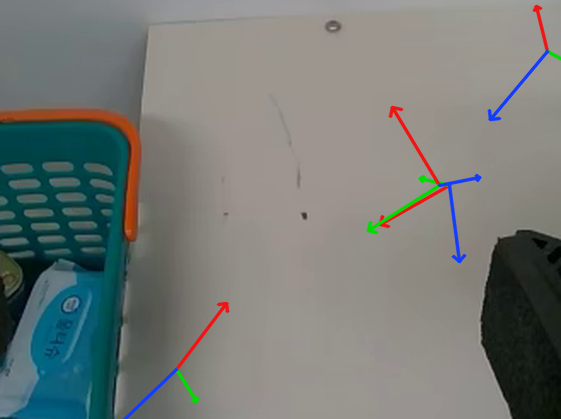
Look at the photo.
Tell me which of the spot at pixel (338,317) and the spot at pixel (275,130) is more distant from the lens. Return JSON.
{"estimate": "spot at pixel (275,130)"}
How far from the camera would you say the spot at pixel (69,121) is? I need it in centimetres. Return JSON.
{"estimate_cm": 49.0}
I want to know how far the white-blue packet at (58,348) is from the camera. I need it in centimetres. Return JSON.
{"estimate_cm": 53.3}
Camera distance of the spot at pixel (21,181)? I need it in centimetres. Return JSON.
{"estimate_cm": 54.0}
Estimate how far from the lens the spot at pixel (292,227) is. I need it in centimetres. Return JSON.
{"estimate_cm": 48.4}
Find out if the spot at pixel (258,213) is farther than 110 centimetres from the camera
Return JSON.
{"estimate": false}
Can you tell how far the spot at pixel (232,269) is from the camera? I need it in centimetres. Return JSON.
{"estimate_cm": 46.7}
